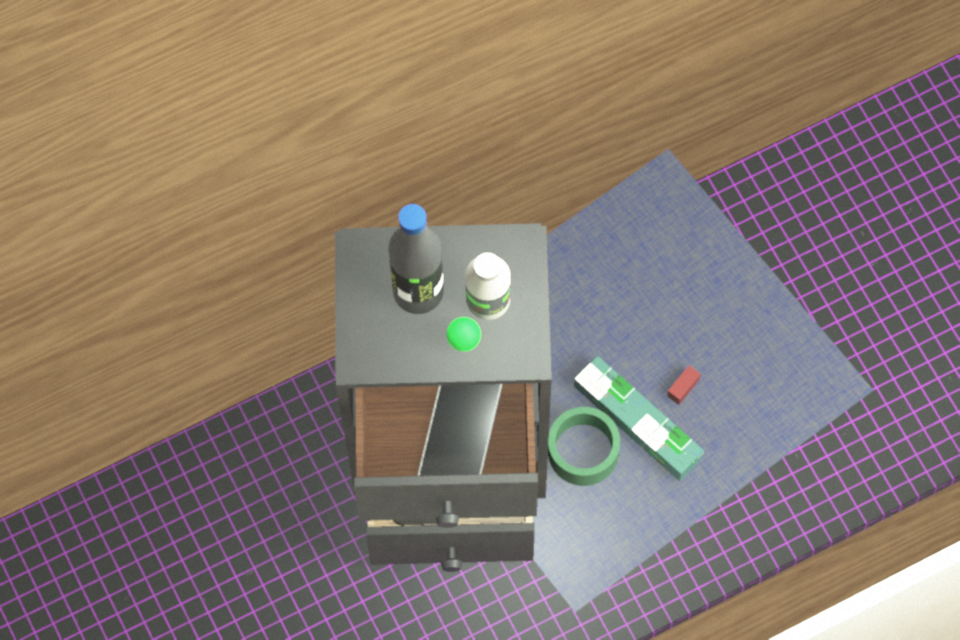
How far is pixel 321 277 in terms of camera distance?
4.635m

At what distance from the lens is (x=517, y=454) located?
350.8cm

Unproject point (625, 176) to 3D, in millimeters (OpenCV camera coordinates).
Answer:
(236, -233, 4691)

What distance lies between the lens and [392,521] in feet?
12.494

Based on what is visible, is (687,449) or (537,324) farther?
(687,449)

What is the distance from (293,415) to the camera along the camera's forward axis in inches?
152.61

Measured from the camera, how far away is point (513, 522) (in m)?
3.806

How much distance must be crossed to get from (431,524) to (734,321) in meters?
0.501

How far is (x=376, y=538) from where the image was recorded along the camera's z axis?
12.042 feet

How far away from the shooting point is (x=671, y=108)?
4731 millimetres

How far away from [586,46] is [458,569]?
52.11 inches

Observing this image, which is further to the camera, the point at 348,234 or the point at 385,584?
the point at 385,584

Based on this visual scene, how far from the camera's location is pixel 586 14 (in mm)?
4791

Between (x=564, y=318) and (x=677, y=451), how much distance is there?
0.251 m

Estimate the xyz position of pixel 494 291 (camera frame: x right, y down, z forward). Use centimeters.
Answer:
(1.7, -3.3, 332.7)

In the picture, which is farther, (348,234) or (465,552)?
(465,552)

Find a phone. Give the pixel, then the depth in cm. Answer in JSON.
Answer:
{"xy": [460, 430], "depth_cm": 351.0}

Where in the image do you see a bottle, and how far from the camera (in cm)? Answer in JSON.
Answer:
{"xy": [416, 263], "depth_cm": 326.4}

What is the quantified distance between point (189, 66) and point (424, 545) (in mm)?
1335
